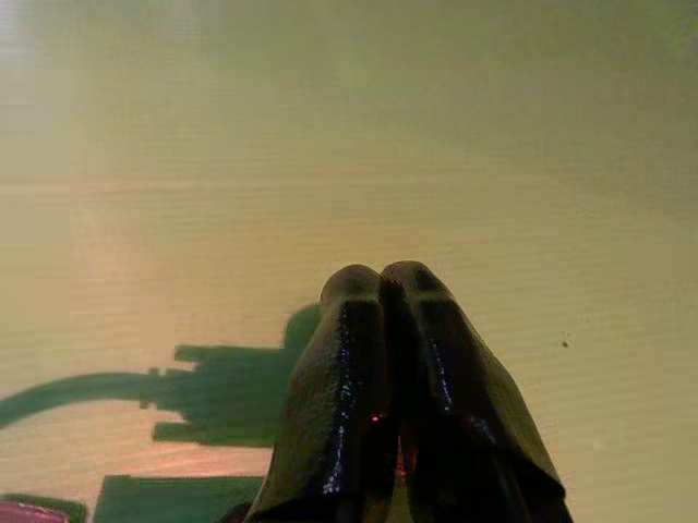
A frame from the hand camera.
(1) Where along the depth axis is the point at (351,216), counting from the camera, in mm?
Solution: 136
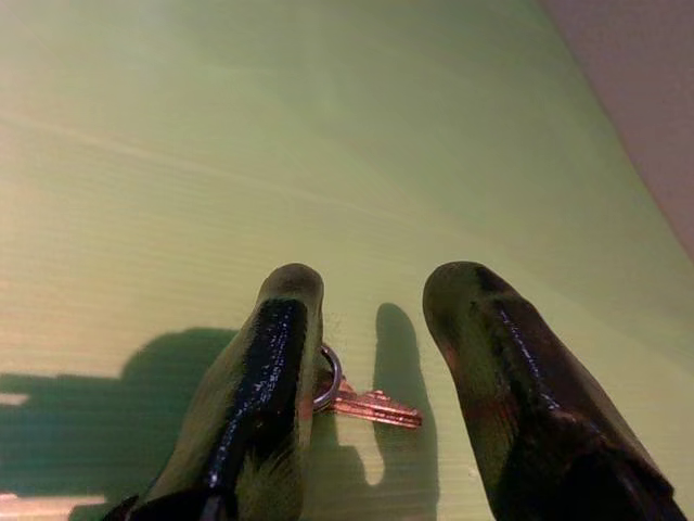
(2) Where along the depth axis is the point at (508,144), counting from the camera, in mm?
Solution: 234
